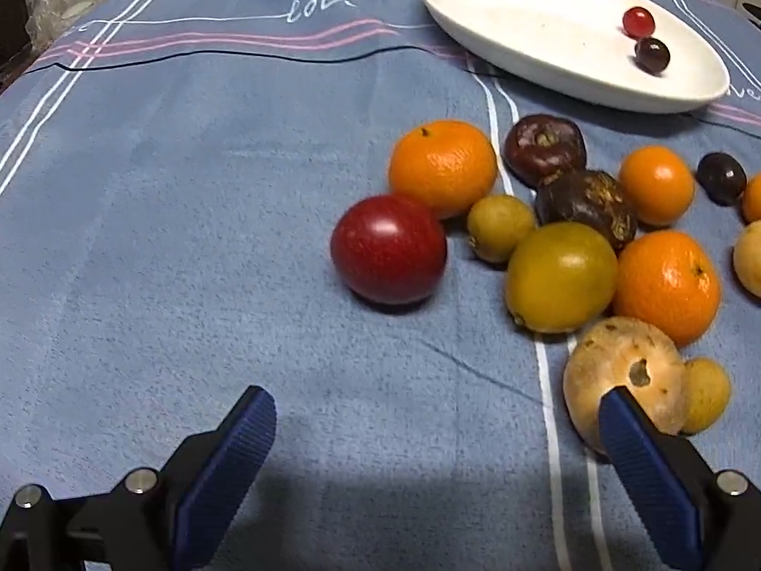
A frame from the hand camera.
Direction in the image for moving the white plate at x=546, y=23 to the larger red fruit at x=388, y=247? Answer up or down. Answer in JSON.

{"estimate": "down"}

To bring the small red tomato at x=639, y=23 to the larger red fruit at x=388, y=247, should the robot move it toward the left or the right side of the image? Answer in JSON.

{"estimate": "left"}

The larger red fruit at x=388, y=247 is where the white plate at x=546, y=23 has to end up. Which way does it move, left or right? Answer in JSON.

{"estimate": "left"}

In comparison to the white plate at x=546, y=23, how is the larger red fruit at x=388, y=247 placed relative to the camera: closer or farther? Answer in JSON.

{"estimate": "closer"}

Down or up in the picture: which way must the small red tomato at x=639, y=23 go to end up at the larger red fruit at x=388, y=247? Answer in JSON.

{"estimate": "down"}

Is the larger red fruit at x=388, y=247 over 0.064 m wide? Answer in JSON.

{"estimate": false}

